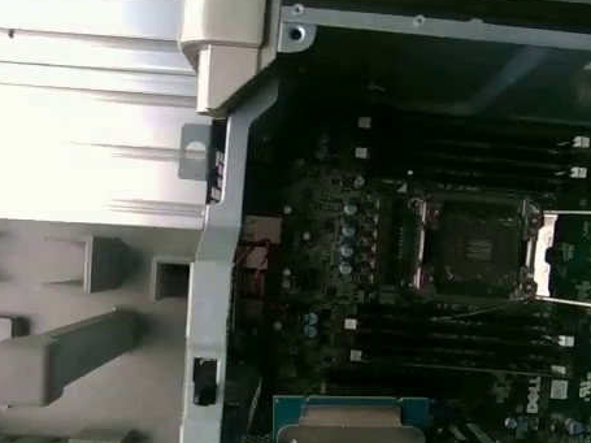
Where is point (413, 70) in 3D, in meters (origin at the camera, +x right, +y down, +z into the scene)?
(0.063, -0.080, 0.276)

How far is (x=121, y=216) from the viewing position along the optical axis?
1.255ft

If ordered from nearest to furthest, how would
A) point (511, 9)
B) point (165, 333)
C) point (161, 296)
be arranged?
point (511, 9), point (161, 296), point (165, 333)

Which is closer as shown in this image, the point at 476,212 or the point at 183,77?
the point at 476,212

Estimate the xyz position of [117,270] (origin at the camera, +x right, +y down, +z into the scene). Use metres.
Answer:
(-0.128, 0.036, 0.374)

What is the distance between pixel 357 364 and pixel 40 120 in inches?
11.42

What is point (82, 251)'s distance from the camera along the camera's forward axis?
37.5cm

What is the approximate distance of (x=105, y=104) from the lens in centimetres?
38.7

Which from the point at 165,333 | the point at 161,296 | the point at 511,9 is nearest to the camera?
the point at 511,9

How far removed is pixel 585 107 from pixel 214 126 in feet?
0.780

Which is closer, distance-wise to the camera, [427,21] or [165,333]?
[427,21]

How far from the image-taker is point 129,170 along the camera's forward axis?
38.4 cm

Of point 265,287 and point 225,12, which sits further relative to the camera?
point 265,287

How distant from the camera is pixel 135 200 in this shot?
15.06 inches

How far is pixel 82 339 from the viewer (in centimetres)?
28.3

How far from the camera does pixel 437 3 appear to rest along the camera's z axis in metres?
0.214

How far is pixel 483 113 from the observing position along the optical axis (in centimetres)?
35.4

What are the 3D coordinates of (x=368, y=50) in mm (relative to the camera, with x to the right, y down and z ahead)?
(34, -80, 246)

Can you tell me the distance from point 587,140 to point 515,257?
0.092 m

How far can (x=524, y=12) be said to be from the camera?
213mm

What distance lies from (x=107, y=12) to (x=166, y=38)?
0.048m

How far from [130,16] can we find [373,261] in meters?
0.251

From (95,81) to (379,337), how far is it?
276 millimetres
